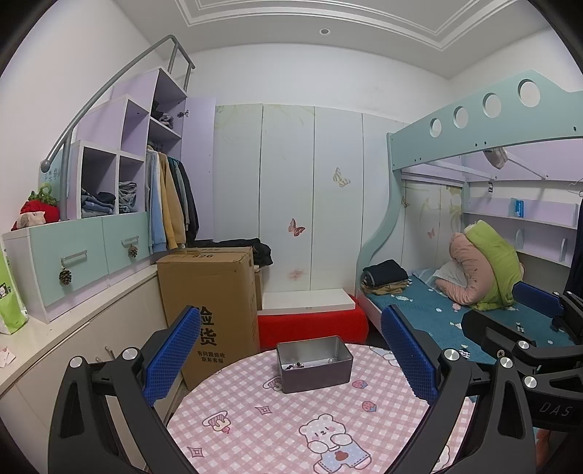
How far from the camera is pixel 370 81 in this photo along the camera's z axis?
1.54 meters

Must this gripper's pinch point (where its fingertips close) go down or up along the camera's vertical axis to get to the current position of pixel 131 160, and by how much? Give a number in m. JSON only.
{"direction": "up", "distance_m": 0.470}

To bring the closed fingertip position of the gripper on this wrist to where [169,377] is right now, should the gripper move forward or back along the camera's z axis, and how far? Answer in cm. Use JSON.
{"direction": "back", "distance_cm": 5.9}

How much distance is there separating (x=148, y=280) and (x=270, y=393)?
819 mm

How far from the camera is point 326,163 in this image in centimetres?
164.8

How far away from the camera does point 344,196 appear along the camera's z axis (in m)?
1.70

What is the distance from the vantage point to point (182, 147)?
1.43 metres

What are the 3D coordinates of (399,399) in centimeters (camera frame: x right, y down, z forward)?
(20.9, 30.4, 32.8)

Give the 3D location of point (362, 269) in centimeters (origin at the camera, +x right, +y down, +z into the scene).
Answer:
(56.0, 20.5, 175.1)

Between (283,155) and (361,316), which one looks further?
(283,155)

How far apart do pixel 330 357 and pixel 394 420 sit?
0.23 m

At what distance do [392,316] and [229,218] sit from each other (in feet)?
5.44

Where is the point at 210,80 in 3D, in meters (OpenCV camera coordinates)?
(-0.699, -1.385, 1.436)

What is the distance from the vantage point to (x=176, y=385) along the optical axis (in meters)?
1.00

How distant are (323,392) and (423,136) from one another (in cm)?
147.0

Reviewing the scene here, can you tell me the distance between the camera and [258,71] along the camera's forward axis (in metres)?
1.46

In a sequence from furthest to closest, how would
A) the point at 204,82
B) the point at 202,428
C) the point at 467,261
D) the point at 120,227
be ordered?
the point at 204,82 > the point at 467,261 > the point at 120,227 > the point at 202,428

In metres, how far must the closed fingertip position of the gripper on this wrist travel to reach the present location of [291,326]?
1.40

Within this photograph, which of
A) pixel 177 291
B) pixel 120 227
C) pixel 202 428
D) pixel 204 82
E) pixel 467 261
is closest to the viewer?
pixel 202 428

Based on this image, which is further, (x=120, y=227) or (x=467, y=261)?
(x=467, y=261)

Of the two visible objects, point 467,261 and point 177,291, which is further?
point 467,261

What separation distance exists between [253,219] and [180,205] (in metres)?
0.57

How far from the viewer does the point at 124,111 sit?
0.70 meters

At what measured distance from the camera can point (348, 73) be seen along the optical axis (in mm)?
1522

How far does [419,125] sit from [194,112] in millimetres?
1628

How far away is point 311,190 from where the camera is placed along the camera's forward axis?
5.494 ft

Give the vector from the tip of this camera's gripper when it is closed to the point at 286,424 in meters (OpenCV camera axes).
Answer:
(-0.011, 0.279, 0.169)
